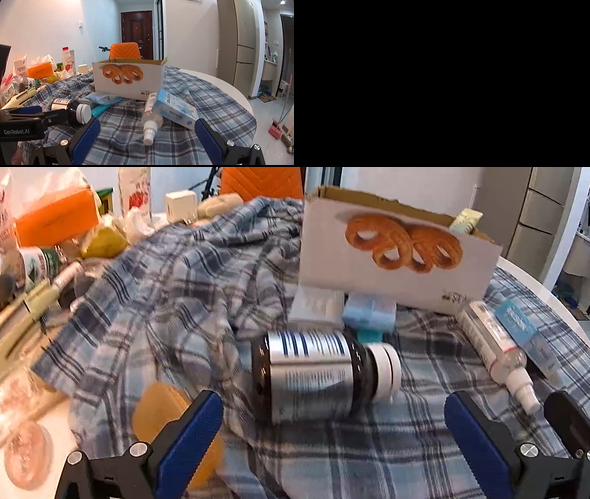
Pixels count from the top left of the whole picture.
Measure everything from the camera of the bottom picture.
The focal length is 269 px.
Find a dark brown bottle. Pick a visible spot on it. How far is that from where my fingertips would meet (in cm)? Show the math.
Where the fingertips would meet: pixel (333, 384), depth: about 13.1 cm
Dark brown bottle: pixel (321, 376), depth: about 13.4 cm
Forward = object depth - fingertip depth = 13.4 - 13.1 = 0.3 cm
Right of the fingertips: about -0.6 cm
Down from the fingertips: about -0.4 cm
Total distance = sqrt(forward^2 + right^2 + down^2) = sqrt(0.3^2 + (-0.6)^2 + (-0.4)^2) = 0.8 cm
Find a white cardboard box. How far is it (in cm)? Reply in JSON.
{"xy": [395, 255], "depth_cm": 25.5}
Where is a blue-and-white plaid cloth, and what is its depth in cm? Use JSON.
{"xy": [168, 299], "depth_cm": 22.3}
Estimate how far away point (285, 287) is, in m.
0.291
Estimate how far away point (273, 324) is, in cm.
22.9
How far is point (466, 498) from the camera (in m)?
0.122
